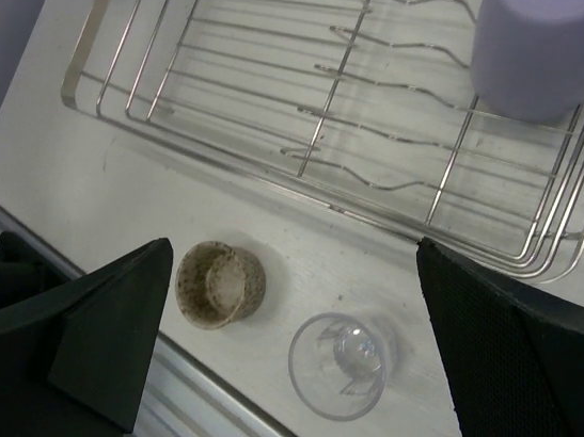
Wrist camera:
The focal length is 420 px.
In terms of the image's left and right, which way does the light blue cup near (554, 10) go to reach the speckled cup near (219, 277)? left
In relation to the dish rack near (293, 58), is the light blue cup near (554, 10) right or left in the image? right
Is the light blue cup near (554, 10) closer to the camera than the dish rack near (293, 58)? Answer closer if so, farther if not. closer
